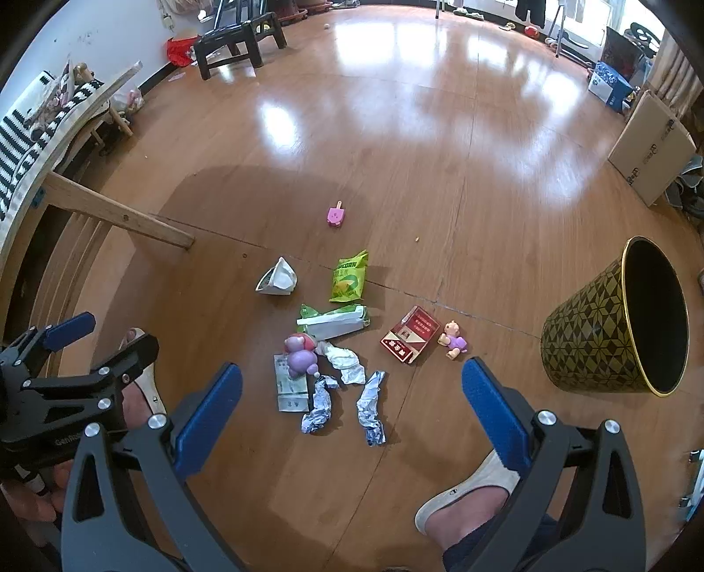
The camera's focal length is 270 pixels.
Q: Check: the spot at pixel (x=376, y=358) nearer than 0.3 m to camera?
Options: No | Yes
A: No
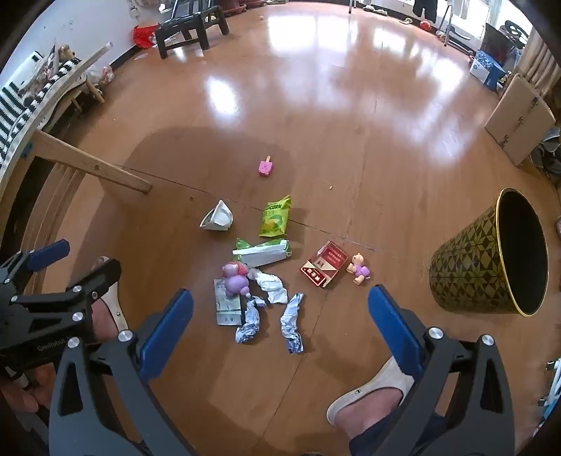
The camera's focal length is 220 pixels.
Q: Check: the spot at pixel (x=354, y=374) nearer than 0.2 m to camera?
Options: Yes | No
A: No
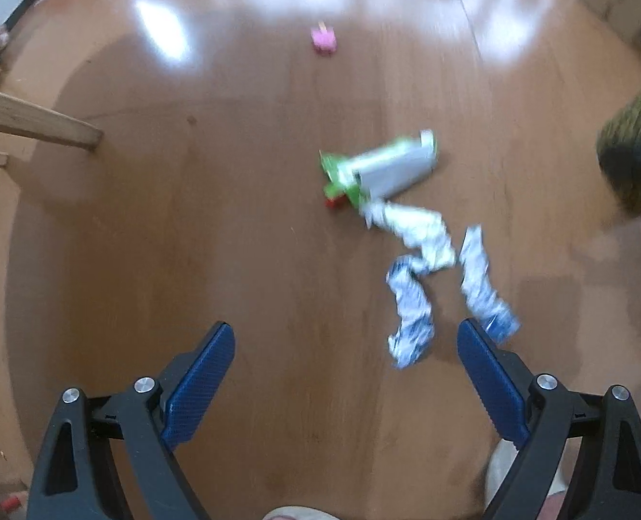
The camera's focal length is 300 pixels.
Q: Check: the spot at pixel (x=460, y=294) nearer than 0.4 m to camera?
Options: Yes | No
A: Yes
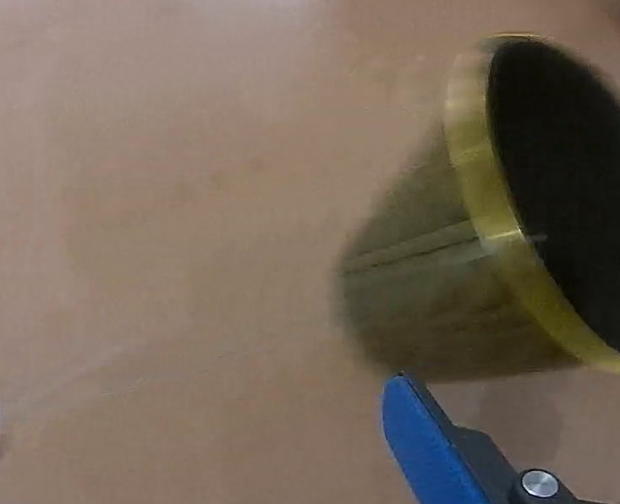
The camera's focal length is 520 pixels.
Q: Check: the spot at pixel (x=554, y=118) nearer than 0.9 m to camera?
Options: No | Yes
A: Yes
